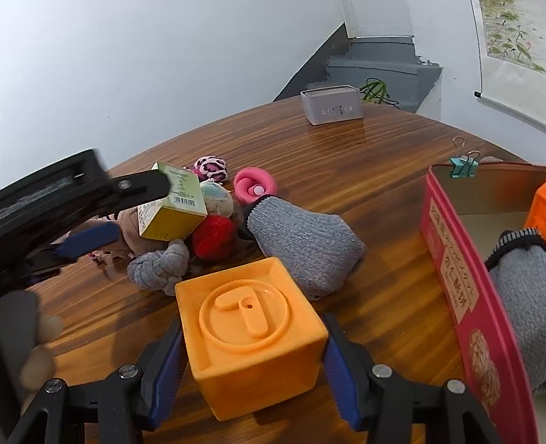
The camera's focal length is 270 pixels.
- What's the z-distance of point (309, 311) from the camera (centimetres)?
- 10.4cm
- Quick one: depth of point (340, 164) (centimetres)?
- 34.0cm
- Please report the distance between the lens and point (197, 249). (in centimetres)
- 21.5cm
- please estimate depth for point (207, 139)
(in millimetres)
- 584mm
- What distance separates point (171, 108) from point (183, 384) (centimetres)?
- 184.3cm
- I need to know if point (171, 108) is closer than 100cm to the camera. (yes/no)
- No
